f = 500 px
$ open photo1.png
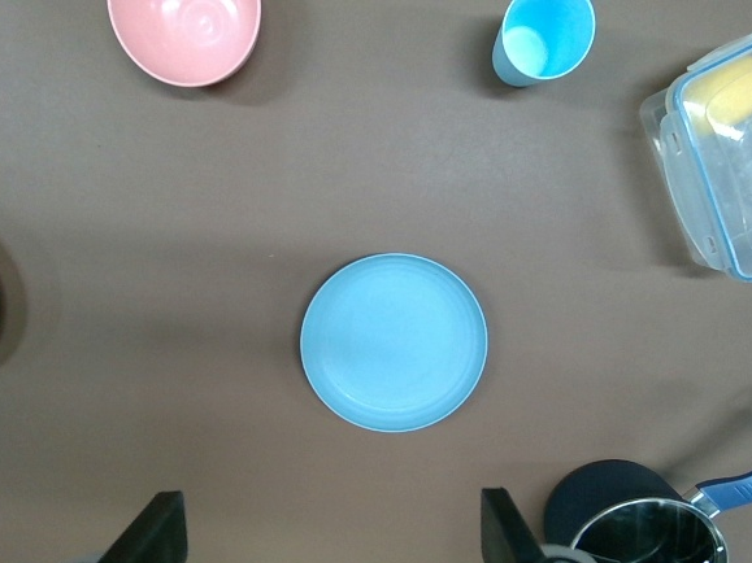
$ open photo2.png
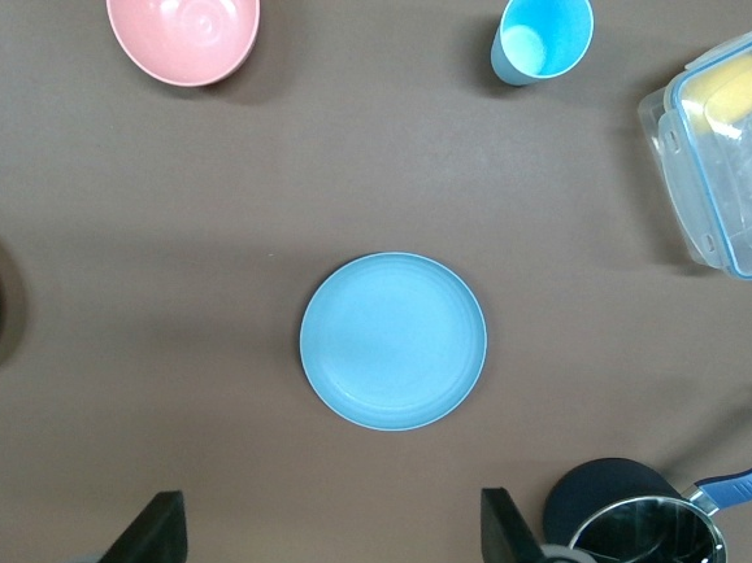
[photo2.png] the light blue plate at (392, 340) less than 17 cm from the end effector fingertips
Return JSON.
{"estimate": false}
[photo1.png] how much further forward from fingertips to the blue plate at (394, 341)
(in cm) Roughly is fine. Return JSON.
{"estimate_cm": 39}
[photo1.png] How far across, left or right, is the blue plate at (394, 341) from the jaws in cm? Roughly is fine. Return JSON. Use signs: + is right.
{"right_cm": 4}
